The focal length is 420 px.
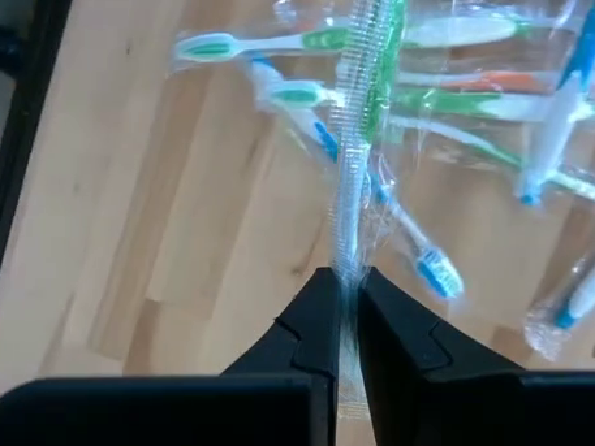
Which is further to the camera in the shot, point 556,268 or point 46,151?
point 46,151

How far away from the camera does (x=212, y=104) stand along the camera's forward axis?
250 millimetres

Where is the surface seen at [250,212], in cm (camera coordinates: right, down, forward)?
(-2.8, -0.6, 25.4)

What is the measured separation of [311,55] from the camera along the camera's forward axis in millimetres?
235

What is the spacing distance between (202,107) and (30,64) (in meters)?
0.109

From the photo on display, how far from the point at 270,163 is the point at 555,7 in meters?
0.177

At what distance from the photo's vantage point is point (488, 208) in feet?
0.782

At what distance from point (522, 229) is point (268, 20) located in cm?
18.8

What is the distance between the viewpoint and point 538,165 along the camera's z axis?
21.3cm

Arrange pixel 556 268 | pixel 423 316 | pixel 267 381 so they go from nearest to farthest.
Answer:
pixel 267 381 → pixel 423 316 → pixel 556 268

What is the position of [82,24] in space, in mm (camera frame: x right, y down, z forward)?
(-128, -119, 254)

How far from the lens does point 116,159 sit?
0.260m

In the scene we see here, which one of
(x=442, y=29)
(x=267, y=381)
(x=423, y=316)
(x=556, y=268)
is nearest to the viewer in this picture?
(x=267, y=381)

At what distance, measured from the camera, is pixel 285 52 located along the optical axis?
23.3 centimetres

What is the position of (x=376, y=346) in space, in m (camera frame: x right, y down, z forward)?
(0.016, 0.024, 0.082)

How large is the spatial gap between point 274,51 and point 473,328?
195 millimetres

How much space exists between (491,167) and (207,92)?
0.168m

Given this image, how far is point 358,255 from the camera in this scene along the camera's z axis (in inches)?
3.92

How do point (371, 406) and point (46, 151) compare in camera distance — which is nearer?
point (371, 406)

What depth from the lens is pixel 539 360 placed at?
24.4cm

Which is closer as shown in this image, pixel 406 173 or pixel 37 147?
pixel 406 173

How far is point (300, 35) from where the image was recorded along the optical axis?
0.225m

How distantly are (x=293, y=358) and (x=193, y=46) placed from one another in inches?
7.66
